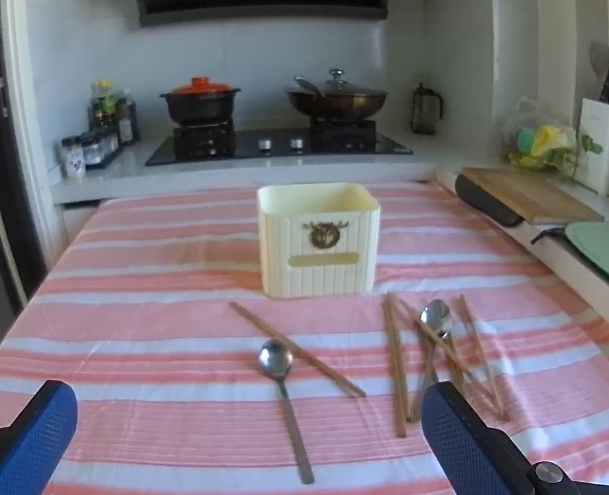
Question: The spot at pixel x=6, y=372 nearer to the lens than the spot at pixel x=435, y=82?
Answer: Yes

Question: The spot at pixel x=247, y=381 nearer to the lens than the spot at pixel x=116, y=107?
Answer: Yes

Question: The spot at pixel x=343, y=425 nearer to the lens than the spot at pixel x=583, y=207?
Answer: Yes

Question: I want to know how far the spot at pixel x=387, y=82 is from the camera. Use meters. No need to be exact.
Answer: Approximately 1.48 meters

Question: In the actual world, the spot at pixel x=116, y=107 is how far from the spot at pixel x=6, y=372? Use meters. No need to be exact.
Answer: Approximately 1.12 meters

